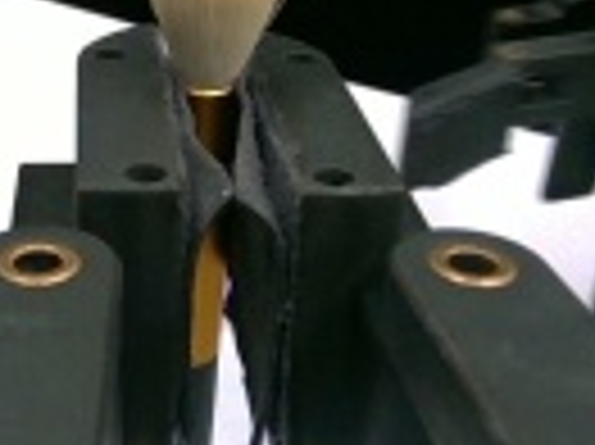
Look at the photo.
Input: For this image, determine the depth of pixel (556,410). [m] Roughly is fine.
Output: roughly 0.06 m
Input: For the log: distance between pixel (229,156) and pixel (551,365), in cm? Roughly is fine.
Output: roughly 5 cm
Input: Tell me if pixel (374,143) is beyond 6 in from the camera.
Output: no
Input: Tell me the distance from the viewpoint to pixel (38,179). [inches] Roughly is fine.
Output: roughly 4 in
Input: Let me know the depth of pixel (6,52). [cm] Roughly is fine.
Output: roughly 57 cm
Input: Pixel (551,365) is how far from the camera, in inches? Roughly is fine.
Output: roughly 3 in
